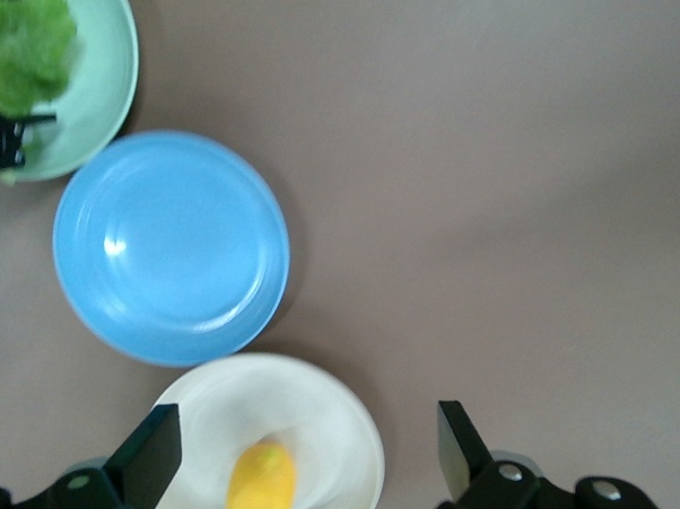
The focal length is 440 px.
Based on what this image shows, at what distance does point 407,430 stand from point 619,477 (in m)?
0.21

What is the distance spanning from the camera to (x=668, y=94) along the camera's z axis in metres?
0.35

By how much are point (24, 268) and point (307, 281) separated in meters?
0.26

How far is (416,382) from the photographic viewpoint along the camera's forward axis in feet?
1.36

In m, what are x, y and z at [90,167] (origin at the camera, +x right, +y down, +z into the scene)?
(-0.198, -0.069, 0.344)

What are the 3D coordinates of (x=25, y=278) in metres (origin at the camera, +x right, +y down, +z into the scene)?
(-0.288, 0.022, 0.396)

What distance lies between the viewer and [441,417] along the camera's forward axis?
0.14 m

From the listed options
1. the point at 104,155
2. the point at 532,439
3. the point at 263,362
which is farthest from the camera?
the point at 532,439

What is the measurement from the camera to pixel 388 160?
1.210ft

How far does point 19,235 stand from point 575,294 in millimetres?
501

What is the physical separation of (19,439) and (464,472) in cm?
49.2

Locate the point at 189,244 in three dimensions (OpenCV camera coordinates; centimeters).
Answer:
(-13.2, -0.9, 38.0)

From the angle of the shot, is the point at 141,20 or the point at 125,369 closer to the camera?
the point at 141,20

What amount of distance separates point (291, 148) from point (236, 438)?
27.6 centimetres

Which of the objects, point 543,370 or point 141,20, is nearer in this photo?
point 141,20

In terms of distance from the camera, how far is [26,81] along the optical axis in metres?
0.33

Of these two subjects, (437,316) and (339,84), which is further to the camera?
(437,316)

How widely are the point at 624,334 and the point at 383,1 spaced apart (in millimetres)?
357

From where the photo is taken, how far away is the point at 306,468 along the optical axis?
42.3cm

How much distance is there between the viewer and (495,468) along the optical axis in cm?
10.7

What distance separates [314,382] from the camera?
398mm

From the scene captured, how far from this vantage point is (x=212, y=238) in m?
0.38

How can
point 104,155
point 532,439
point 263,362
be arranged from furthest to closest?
1. point 532,439
2. point 263,362
3. point 104,155
